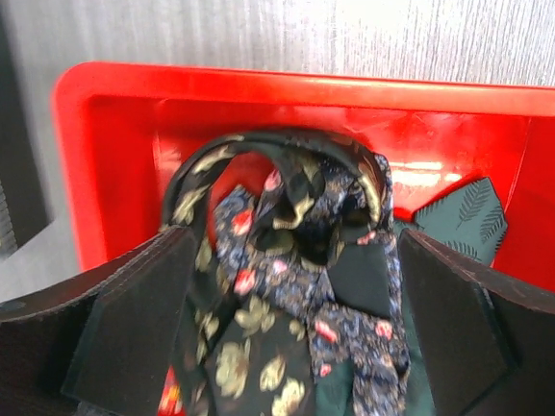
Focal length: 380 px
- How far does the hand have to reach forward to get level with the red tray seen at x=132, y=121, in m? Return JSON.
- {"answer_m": 0.086}
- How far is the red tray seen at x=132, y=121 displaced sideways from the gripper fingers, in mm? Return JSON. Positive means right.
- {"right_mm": -94}
